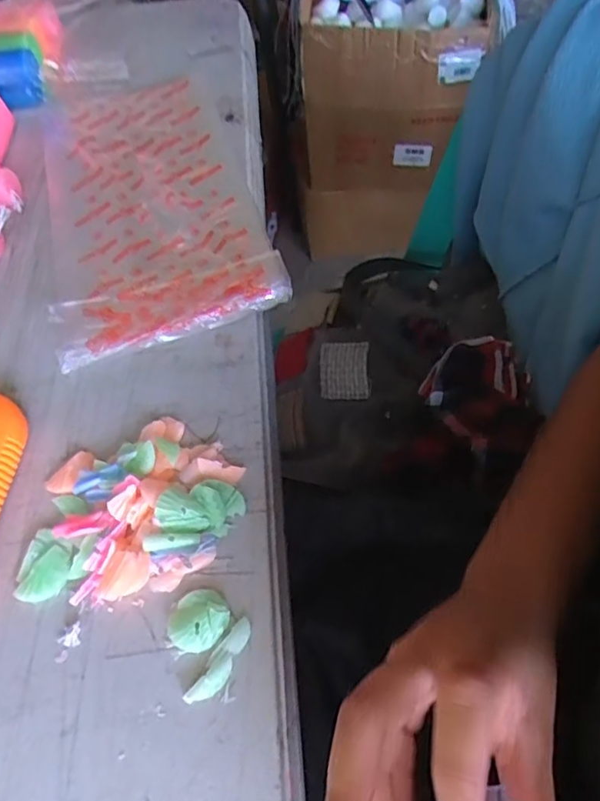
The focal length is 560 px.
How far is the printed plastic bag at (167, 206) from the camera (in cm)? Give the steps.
Edge pixels: (173, 77), (171, 341)
Physical size ≈ 21.3 cm
Size in the image = √((173 - 171)² + (341 - 77)²) = 264 px
Distance = focal length · physical size / size in the image = 560 · 21.3 / 264 = 45.2 cm
